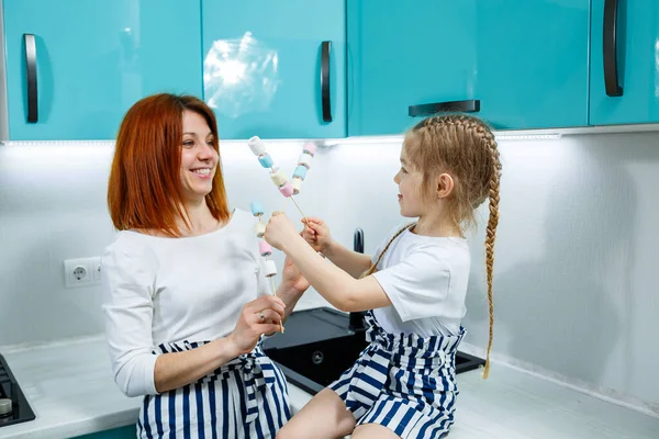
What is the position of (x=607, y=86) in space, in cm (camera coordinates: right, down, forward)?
(46, -22, 109)

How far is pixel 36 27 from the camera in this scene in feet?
4.58

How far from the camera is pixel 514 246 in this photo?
1.66m

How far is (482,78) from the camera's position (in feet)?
4.38

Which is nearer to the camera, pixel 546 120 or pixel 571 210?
pixel 546 120

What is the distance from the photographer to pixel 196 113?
1289 millimetres

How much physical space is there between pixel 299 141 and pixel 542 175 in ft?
2.75

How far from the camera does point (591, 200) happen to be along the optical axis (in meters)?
1.48

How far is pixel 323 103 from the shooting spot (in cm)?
175

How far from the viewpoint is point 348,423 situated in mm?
1266

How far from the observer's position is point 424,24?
4.86 feet

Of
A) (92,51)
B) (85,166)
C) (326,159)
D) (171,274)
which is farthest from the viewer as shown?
(326,159)

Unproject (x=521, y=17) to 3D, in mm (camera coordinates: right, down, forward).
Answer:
(371, -393, 1261)

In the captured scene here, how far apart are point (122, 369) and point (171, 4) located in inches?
34.3

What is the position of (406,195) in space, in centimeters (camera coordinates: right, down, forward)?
(15, -5, 127)

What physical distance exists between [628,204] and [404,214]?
0.51 metres

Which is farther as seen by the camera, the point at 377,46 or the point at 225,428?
the point at 377,46

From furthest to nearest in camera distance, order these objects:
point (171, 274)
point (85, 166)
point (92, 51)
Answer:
point (85, 166)
point (92, 51)
point (171, 274)

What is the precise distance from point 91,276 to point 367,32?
1029 mm

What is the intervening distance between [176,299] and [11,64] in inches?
25.1

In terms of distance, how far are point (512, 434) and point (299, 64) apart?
1.04 m

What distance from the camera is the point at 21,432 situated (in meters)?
1.25
